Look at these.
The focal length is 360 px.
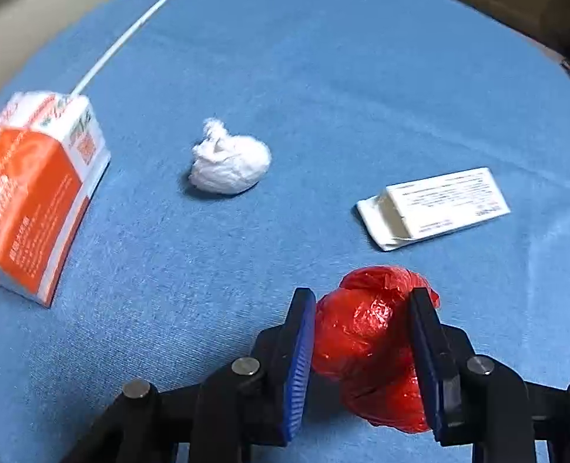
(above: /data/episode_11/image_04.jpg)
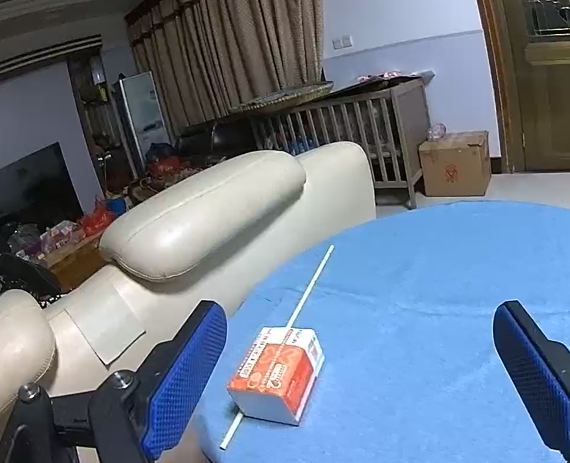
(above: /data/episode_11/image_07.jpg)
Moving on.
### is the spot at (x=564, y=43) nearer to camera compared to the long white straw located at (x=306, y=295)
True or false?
false

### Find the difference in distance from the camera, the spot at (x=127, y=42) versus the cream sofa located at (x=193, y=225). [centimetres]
341.0 centimetres

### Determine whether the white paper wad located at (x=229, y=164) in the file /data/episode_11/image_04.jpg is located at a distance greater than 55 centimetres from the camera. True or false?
false

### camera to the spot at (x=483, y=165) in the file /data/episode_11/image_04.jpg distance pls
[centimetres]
28.8 centimetres

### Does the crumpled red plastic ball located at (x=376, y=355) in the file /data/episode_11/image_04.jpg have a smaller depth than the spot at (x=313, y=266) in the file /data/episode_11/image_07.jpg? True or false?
true

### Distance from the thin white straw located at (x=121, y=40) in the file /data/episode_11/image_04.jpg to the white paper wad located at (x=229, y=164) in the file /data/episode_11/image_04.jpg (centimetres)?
26.6 centimetres

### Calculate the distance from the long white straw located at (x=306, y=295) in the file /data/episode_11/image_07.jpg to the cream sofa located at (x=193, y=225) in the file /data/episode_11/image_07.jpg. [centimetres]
26.5 centimetres

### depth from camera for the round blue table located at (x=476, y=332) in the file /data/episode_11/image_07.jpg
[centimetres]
48.9 centimetres

